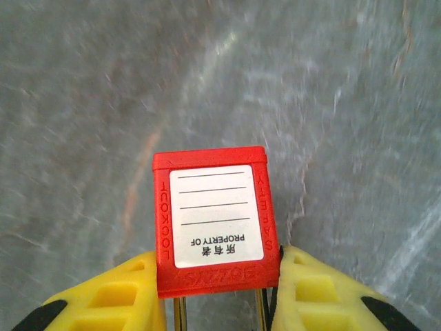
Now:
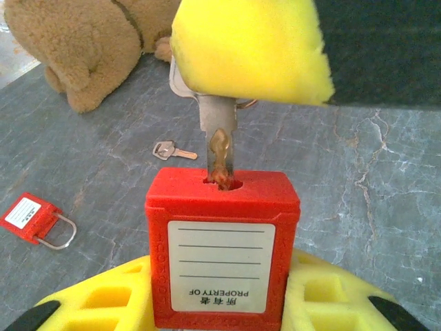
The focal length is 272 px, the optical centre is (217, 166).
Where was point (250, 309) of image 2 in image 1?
moved
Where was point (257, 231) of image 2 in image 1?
moved
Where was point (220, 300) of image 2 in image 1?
moved
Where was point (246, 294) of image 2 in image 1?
moved
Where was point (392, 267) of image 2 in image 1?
[430, 87]
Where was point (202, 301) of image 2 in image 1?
moved
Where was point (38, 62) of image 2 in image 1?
out of view
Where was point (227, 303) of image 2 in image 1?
moved
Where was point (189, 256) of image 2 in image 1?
moved
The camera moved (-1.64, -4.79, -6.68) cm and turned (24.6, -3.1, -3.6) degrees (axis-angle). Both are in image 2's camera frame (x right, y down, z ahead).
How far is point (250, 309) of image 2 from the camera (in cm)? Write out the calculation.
Match in image 1: it moved, so can't triangulate
Depth ~ 7.4 cm
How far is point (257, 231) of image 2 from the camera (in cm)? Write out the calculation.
Match in image 1: it moved, so can't triangulate
Depth ~ 6.7 cm
